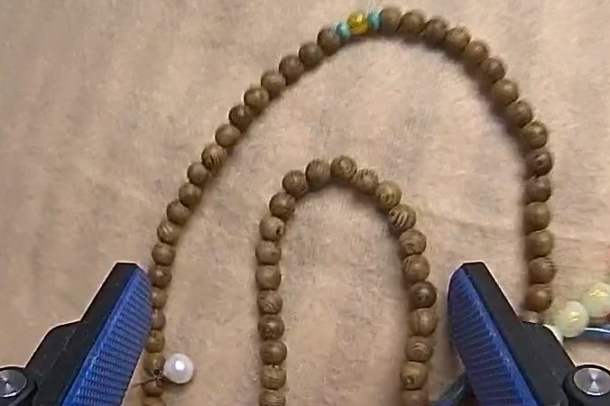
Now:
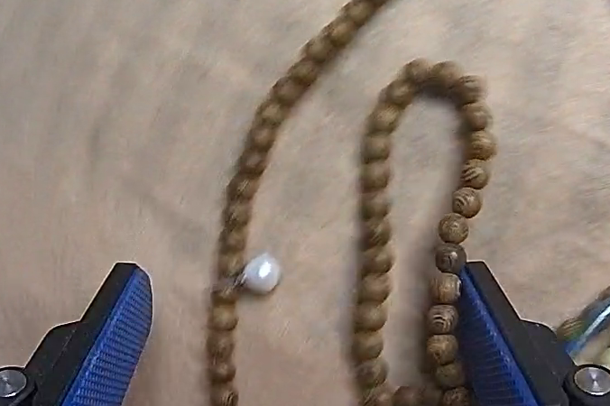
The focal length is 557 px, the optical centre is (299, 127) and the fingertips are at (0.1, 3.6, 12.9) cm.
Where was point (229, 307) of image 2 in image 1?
[157, 398]
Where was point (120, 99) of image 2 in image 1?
[50, 222]
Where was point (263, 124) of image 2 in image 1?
[162, 242]
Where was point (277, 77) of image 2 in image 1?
[171, 198]
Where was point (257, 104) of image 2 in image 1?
[157, 223]
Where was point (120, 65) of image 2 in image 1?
[47, 191]
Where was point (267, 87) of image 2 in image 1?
[164, 207]
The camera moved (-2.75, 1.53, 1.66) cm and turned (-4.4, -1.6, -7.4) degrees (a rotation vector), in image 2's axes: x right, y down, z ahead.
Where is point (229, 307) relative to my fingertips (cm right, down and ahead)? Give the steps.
In image 1: (157, 398)
Lens distortion: too large to triangulate
Depth ≈ 12.8 cm
Right of the camera ≈ -1.7 cm
Down from the camera ≈ 4.3 cm
Offset = (right, down, depth) − fingertips = (-1.7, 4.3, 12.8) − (0.1, 3.6, 12.9) = (-1.8, 0.7, -0.1) cm
Between the fingers? yes
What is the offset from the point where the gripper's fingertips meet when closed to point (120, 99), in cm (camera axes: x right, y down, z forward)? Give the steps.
In image 1: (50, 222)
Lens distortion: too large to triangulate
Depth ≈ 15.1 cm
Right of the camera ≈ -5.1 cm
Down from the camera ≈ -0.8 cm
Offset = (right, down, depth) − fingertips = (-5.1, -0.8, 15.1) − (0.1, 3.6, 12.9) = (-5.2, -4.4, 2.2) cm
Between the fingers? no
